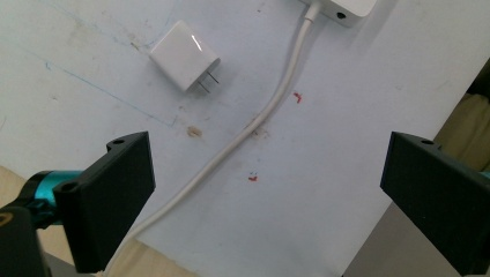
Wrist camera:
(1) What's the grasp width for the adapter @ (185, 55)?
[A] 5.0 cm [B] 3.3 cm [C] 2.1 cm
Solution: A
(2) At what distance from the camera does the adapter @ (185, 55) appear?
[A] 12.6 cm [B] 22.7 cm [C] 7.0 cm [D] 3.9 cm
Solution: B
